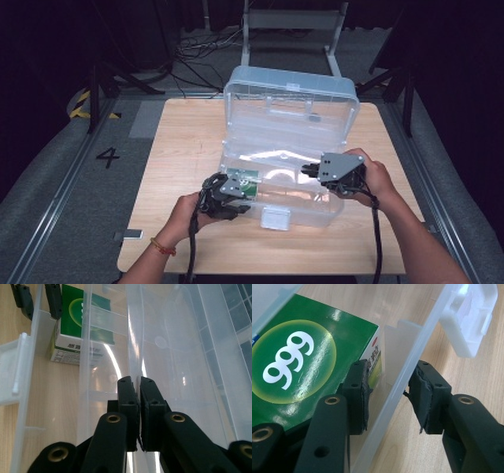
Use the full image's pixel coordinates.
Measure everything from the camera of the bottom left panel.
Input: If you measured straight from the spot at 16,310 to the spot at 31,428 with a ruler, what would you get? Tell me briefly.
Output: Approximately 7.5 in.
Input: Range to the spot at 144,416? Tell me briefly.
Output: Somewhere near 3.2 in.
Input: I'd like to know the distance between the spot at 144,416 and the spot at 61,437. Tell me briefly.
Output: 7.8 in
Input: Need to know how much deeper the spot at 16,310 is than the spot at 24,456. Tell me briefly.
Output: About 2.3 in further away.
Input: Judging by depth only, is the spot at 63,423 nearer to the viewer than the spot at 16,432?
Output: No.
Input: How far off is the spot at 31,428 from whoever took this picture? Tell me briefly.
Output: 8.8 in or so.
